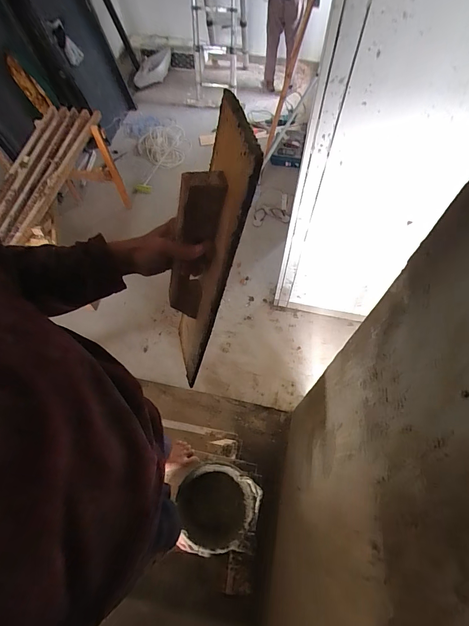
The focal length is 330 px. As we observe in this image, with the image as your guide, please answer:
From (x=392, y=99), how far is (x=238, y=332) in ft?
5.541

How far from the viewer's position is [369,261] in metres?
1.929

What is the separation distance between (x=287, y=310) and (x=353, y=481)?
178.1 centimetres

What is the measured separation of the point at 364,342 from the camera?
92.3 cm

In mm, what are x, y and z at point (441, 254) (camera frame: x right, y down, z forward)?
(374, -105, 596)

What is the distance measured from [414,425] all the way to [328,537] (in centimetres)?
60.6

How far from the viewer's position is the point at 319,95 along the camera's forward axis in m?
1.249

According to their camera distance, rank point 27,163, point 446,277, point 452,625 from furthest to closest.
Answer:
point 27,163 → point 446,277 → point 452,625

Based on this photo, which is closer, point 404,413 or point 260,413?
point 404,413

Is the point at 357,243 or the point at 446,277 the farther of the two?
the point at 357,243

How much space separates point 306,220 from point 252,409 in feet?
4.157

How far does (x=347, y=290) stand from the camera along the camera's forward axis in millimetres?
2182

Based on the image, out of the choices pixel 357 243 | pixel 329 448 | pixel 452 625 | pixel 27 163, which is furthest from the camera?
pixel 27 163

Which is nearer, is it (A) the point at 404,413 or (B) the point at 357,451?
(A) the point at 404,413

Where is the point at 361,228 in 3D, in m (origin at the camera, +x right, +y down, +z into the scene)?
(0.674, -0.450, 1.753)

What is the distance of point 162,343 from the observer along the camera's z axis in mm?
2455

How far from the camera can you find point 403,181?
1.480 meters

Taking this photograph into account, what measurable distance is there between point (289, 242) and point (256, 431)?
1.246 metres

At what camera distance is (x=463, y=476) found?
0.425 metres

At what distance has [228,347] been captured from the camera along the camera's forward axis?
7.807 ft

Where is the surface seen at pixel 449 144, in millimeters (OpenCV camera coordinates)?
(817, -643, 1258)

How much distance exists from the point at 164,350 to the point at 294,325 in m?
0.992

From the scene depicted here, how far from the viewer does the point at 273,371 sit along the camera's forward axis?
2348mm
